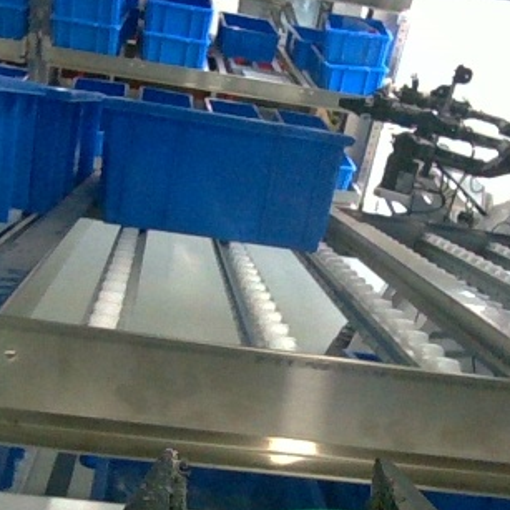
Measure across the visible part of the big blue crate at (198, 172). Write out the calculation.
True size: about 30.9 cm
Endpoints: (105, 159), (332, 192)
Size in the image = sqrt((332 - 105)^2 + (192 - 159)^2) = 229 px
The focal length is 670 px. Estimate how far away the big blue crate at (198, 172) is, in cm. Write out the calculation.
Depth = focal length * true size / size in the image = 670 * 30.9 / 229 = 90.4 cm
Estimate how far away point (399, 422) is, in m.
0.485
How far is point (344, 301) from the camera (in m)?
0.837
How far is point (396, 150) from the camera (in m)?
1.614
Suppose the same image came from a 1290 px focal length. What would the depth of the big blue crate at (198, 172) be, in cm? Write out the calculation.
Depth = focal length * true size / size in the image = 1290 * 30.9 / 229 = 174.1 cm
